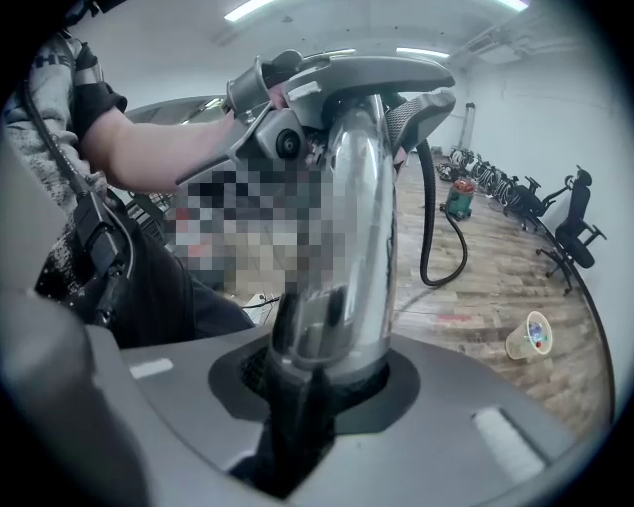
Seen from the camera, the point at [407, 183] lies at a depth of 90 inches.
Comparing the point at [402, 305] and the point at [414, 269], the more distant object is the point at [414, 269].
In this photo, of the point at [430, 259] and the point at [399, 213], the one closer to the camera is the point at [430, 259].
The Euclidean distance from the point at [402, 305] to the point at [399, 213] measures 47 inches.
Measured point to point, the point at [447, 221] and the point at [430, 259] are 30 inches apart.
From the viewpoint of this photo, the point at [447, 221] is 56 inches away.
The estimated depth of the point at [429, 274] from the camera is 40 inches.
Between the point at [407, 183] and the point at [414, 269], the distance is 79 inches.
